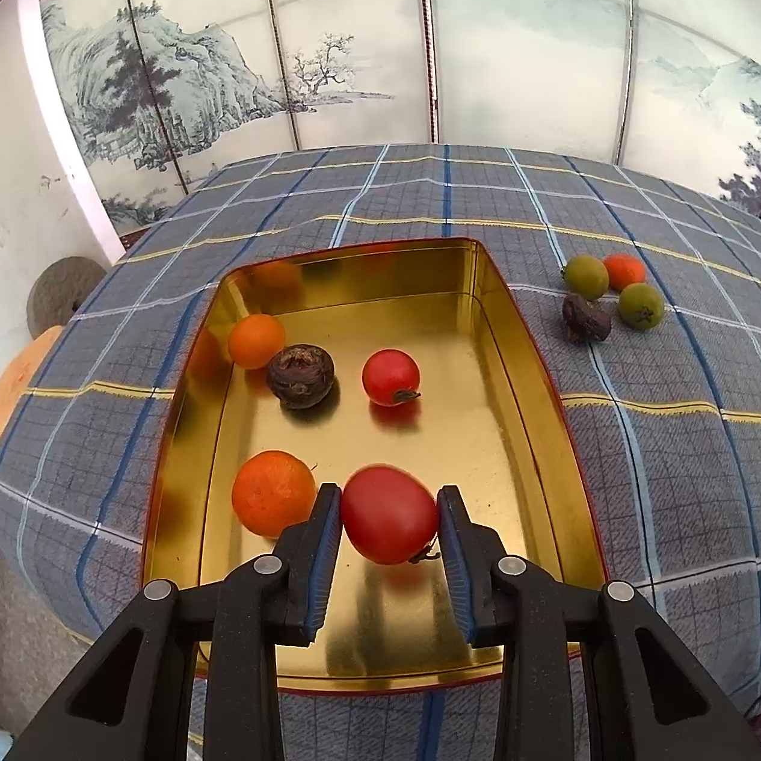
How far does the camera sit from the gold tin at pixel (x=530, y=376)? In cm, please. 17.5 cm.
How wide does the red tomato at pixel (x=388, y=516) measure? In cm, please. 3.2 cm.
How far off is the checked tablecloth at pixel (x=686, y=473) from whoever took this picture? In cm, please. 15.7 cm.
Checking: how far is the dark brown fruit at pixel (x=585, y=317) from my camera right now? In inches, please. 8.1 in.
